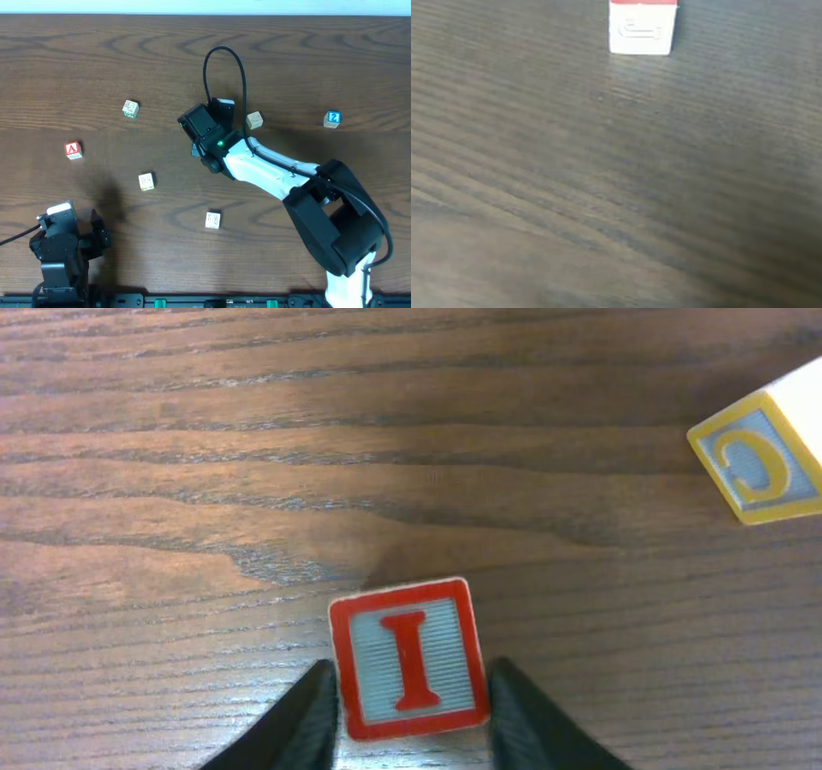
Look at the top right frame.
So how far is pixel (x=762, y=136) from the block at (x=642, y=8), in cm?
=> 7.8 centimeters.
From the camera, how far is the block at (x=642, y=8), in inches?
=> 8.8 inches.
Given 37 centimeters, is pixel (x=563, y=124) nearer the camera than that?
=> Yep.
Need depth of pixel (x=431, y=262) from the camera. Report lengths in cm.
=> 18.8 centimeters.
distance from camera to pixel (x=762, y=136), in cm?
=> 22.3 centimeters.
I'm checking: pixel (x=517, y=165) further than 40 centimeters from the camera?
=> Nope.
